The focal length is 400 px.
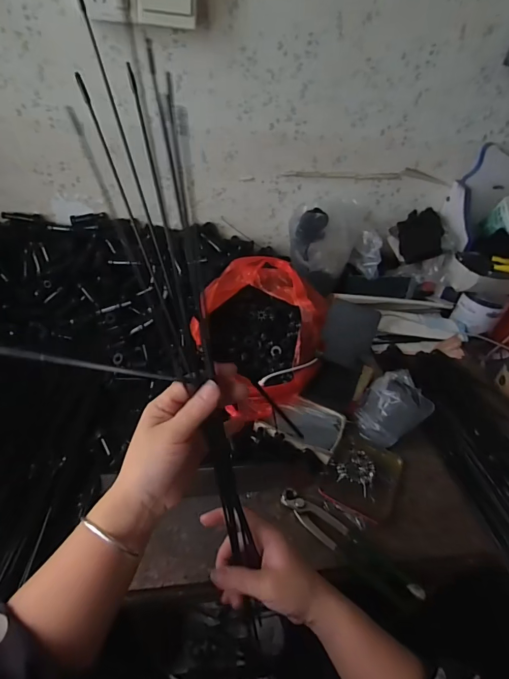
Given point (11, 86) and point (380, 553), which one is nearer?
point (380, 553)

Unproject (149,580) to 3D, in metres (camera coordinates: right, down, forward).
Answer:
(-0.123, 0.283, 0.469)

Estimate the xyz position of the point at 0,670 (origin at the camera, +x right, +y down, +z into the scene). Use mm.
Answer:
(-160, 209, 252)

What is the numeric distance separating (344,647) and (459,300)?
0.743 m

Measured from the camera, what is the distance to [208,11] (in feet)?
2.070

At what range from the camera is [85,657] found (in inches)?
10.95

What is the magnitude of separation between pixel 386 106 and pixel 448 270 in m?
0.343

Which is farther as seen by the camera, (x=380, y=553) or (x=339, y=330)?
(x=339, y=330)

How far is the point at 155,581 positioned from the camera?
0.470 m

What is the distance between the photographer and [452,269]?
81.5 centimetres

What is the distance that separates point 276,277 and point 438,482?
41.7 centimetres

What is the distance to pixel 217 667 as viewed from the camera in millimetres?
982

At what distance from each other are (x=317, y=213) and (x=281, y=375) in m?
0.323

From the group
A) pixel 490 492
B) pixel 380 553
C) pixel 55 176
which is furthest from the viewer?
pixel 55 176

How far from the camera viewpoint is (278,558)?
36.6cm

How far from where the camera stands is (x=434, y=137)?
810 mm

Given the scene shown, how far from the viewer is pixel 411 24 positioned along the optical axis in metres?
0.674

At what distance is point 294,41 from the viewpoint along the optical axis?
66.7 centimetres

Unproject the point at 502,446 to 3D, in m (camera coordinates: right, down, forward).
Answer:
(0.380, 0.164, 0.612)

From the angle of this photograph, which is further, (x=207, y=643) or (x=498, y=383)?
(x=207, y=643)

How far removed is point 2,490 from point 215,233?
0.617 metres

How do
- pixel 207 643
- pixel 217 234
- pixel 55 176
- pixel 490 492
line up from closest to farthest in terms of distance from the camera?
1. pixel 490 492
2. pixel 55 176
3. pixel 217 234
4. pixel 207 643

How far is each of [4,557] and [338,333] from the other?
0.524 m
